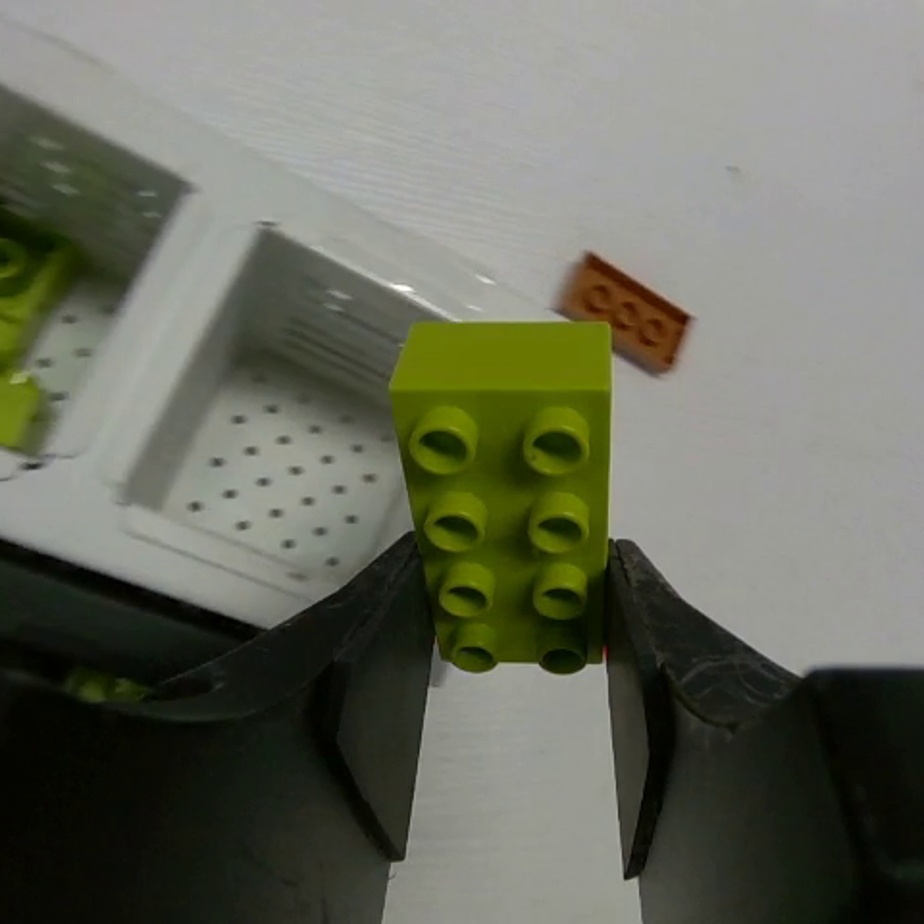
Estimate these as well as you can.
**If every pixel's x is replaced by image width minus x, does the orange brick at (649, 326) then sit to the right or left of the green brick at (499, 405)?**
left

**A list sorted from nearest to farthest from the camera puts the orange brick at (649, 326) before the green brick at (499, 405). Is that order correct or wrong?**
wrong

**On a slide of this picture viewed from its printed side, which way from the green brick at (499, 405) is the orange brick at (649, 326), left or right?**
right

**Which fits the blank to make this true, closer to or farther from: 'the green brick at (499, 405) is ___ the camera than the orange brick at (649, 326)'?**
closer to

